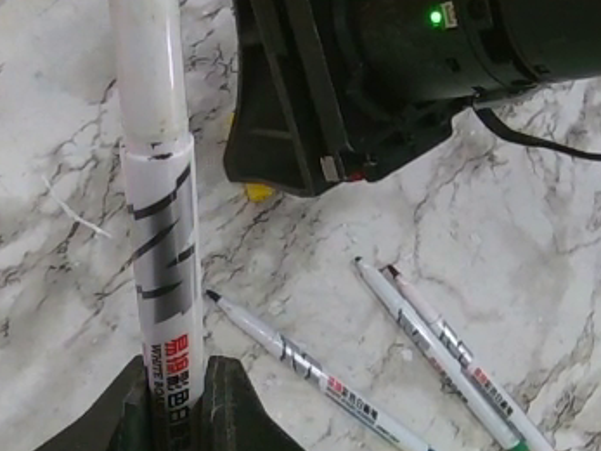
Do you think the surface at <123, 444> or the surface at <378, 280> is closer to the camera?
surface at <123, 444>
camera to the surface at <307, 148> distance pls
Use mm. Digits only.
249
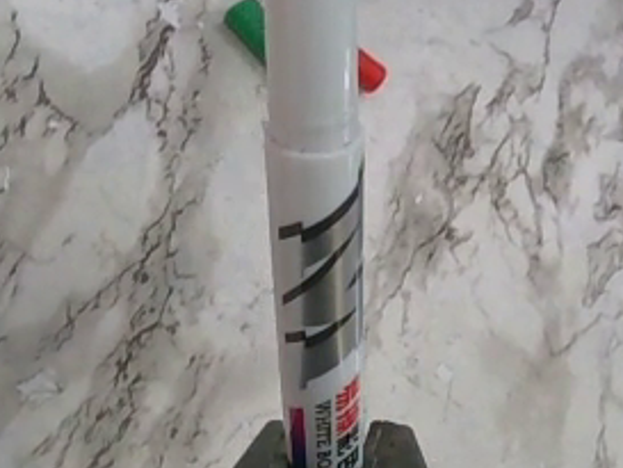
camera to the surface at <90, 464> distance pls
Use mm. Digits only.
236
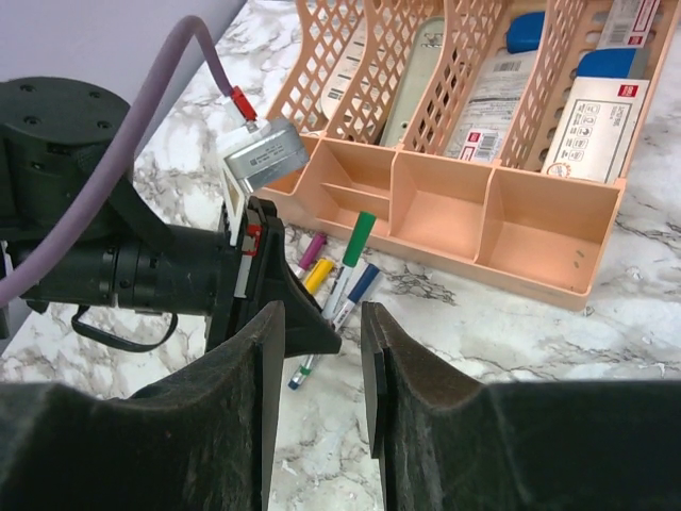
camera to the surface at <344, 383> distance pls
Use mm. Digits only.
382
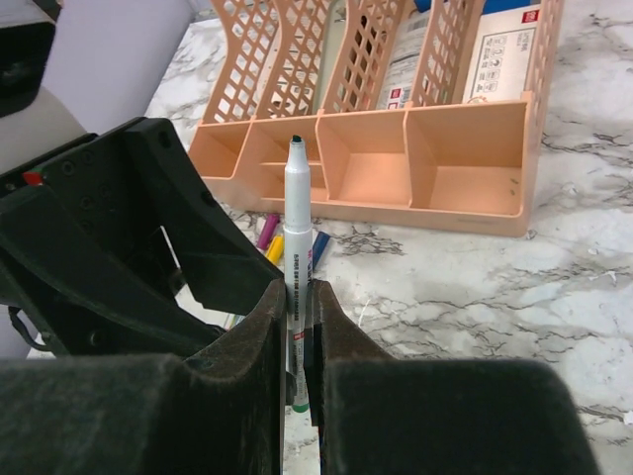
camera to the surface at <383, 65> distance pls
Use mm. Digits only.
415
